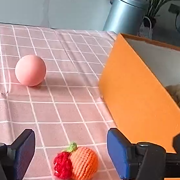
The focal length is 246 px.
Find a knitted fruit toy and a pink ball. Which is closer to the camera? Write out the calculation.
Knitted fruit toy: pixel (76, 164), depth: about 25.8 cm
Pink ball: pixel (30, 70), depth: about 37.6 cm
Comparison: 25.8 < 37.6
Closer: knitted fruit toy
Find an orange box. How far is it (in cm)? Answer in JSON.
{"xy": [137, 106], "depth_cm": 33.1}
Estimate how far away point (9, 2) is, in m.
1.47
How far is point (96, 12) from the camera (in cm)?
168.3
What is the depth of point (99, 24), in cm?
174.6
